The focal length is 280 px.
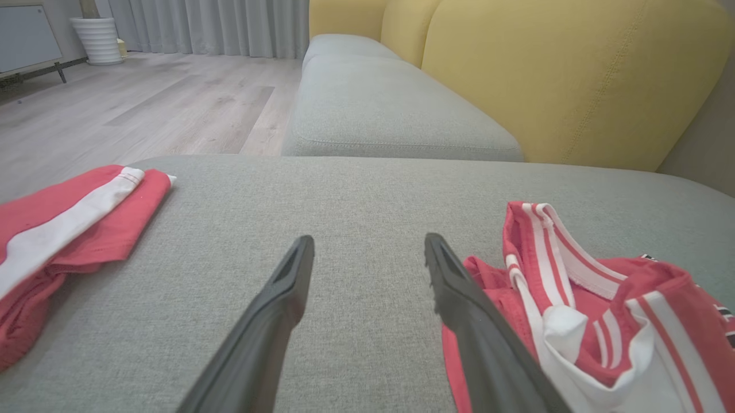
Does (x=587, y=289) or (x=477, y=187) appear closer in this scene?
(x=587, y=289)

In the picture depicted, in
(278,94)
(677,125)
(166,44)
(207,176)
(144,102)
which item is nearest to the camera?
(207,176)

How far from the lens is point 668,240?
303 millimetres

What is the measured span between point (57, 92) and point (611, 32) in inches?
111.52

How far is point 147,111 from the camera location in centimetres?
153.4

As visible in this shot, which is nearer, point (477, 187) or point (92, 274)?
point (92, 274)

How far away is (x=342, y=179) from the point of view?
0.358 metres

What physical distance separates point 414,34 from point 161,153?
1.421 metres

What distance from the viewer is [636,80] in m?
0.511

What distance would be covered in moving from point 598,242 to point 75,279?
18.79 inches

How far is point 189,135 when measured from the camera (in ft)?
4.333

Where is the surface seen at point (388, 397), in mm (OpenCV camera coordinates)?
(12, 107, 165)

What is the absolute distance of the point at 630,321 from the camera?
14.6 cm

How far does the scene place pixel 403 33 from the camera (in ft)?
5.747

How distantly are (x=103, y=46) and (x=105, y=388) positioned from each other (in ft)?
11.509

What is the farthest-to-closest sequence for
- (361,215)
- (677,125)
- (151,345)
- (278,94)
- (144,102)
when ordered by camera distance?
(278,94), (144,102), (677,125), (361,215), (151,345)

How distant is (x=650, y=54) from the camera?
486mm

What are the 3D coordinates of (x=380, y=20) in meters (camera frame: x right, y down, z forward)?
(0.117, -1.723, 2.396)

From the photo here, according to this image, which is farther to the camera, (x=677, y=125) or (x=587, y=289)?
(x=677, y=125)

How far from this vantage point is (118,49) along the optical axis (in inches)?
96.96

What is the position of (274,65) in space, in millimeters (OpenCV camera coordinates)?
(-976, -1616, 2917)

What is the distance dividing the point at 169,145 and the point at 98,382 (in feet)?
4.453

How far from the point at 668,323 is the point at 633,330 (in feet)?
0.055
